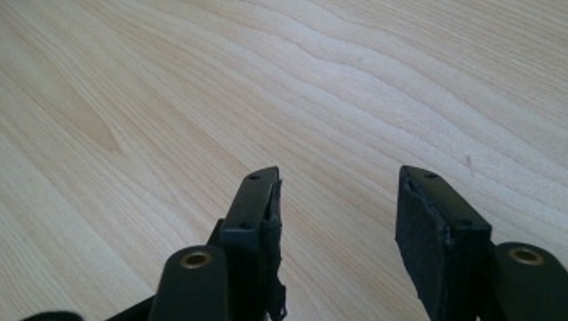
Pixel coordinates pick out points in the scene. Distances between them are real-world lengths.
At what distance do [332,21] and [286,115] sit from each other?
0.202ft

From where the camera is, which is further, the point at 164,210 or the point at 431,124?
the point at 164,210

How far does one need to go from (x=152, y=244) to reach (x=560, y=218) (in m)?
0.19

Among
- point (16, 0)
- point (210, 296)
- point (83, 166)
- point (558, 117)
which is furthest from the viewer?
point (16, 0)

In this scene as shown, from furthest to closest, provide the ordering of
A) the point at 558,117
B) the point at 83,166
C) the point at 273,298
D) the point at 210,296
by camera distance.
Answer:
the point at 83,166
the point at 558,117
the point at 273,298
the point at 210,296

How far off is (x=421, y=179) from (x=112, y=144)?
0.600 ft

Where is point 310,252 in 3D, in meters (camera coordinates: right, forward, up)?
(0.012, 0.168, -0.043)

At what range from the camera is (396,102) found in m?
0.18

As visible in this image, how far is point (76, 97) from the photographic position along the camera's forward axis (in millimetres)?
234

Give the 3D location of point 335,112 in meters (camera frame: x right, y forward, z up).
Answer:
(0.027, 0.188, 0.025)

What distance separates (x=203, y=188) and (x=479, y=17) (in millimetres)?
168

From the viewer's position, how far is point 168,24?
9.26 inches

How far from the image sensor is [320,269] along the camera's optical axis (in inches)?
6.48

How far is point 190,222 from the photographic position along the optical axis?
188mm

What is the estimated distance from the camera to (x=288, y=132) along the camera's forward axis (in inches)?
7.51

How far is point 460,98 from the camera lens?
174mm

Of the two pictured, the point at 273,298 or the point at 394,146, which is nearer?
the point at 273,298

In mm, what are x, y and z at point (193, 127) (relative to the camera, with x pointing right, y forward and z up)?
(-49, 206, 18)

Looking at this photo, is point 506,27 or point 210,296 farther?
point 506,27

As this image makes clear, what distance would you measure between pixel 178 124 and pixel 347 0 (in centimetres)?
11.8

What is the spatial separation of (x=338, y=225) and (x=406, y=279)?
38mm

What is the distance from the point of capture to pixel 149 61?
0.751ft

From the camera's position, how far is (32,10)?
0.27 metres
